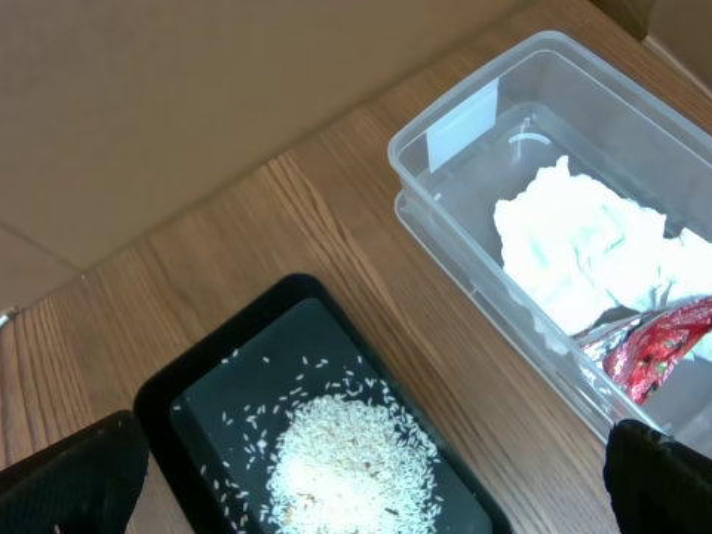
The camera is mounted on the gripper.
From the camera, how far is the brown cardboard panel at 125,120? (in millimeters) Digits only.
390
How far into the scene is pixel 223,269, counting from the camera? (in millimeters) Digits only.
474
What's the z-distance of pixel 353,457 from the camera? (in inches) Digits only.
15.4
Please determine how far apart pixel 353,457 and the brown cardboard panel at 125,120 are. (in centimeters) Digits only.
32.6
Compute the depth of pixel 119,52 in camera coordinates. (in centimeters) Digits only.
34.5
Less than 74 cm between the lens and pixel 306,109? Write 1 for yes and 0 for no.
1
